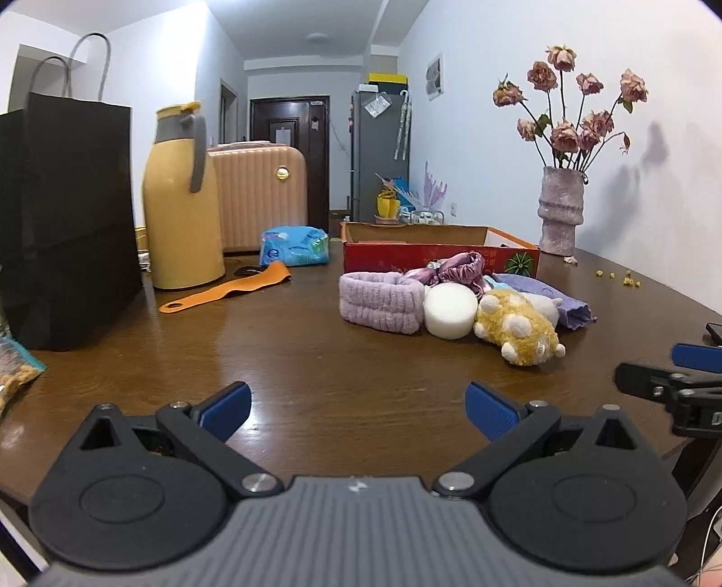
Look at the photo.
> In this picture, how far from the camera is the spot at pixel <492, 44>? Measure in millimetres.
1268 millimetres.
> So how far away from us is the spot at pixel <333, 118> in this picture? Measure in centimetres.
440.4 centimetres.
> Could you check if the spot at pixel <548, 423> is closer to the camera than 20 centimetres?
Yes.
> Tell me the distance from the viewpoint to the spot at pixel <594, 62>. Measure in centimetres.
67.3 centimetres.
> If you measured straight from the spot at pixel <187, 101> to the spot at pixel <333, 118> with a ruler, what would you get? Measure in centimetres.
259.9 centimetres.
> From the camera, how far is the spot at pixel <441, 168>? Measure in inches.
89.9 inches.
